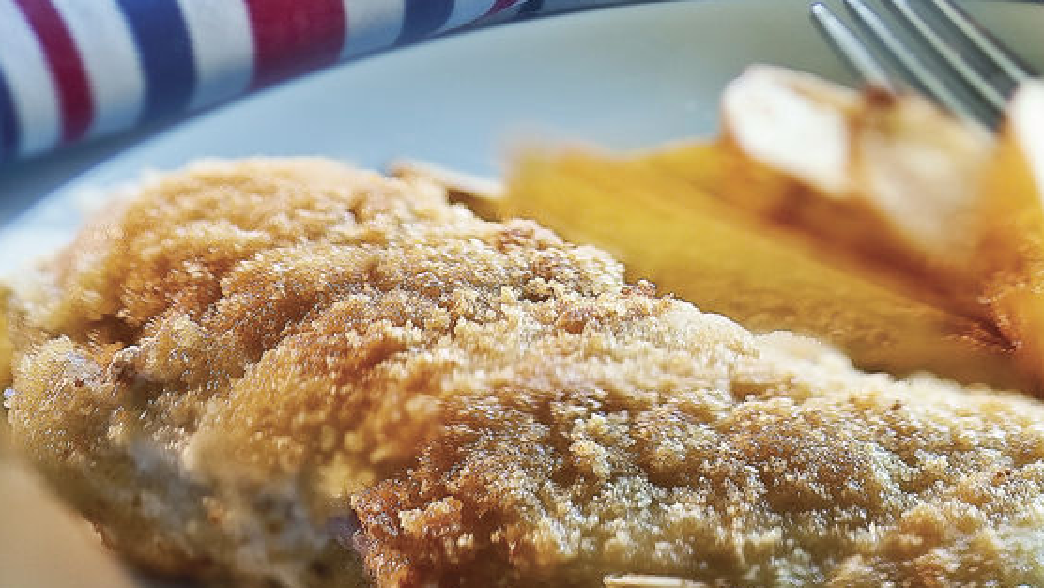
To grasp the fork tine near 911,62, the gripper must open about 0.004 meters.
